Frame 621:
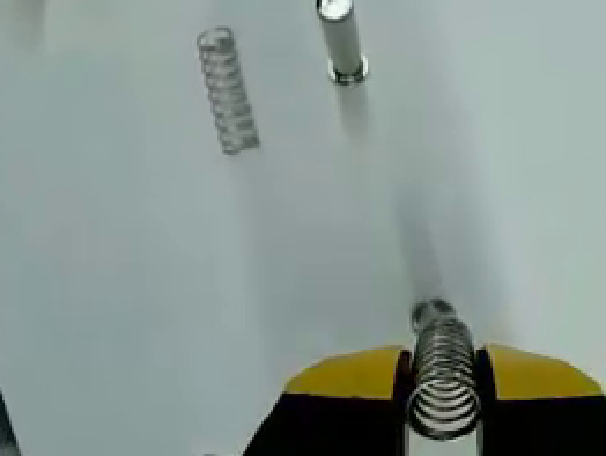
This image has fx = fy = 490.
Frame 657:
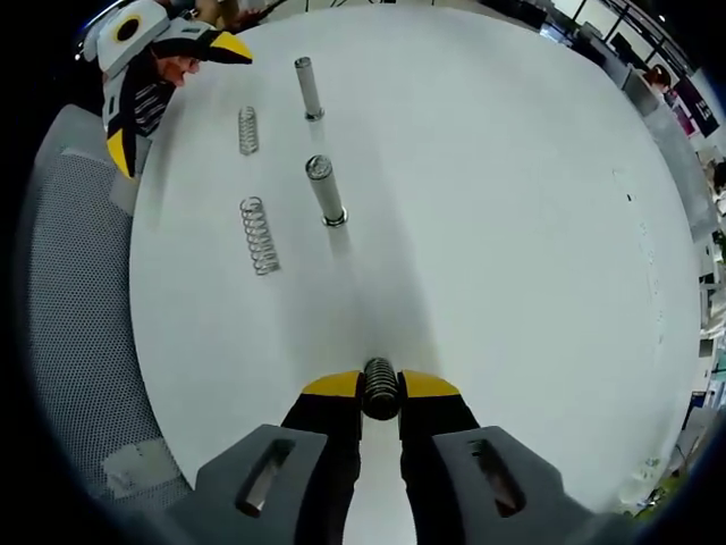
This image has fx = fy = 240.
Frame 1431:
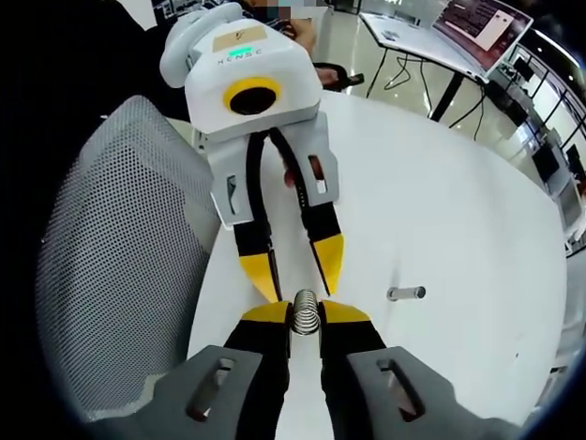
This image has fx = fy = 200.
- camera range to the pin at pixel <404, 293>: 16.1 cm.
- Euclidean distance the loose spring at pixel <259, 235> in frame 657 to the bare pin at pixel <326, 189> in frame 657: 6.8 cm.
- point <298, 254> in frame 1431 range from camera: 21.8 cm.
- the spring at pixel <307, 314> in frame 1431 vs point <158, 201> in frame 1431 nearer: The spring at pixel <307, 314> in frame 1431.
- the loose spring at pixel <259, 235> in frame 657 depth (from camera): 14.6 cm.
